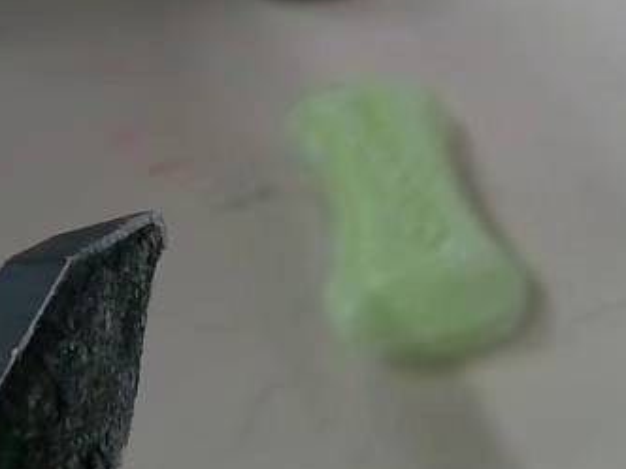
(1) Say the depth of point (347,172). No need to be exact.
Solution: ~22 centimetres
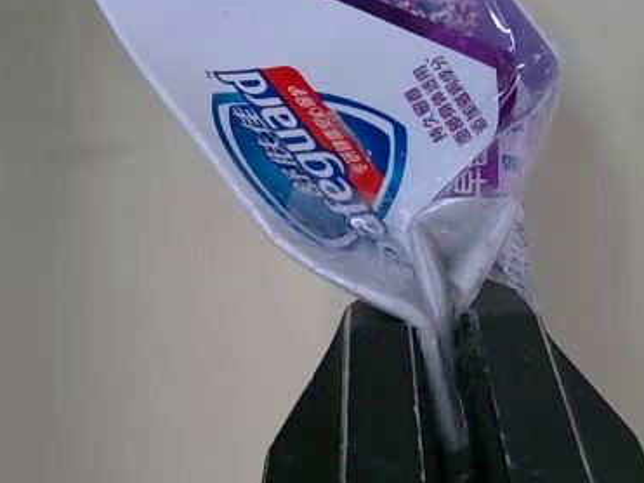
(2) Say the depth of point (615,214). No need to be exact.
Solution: ~18 centimetres
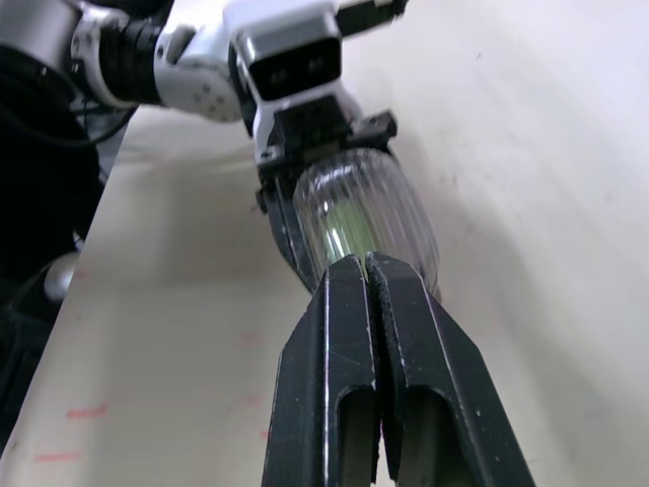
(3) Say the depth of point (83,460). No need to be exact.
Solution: ~19 centimetres
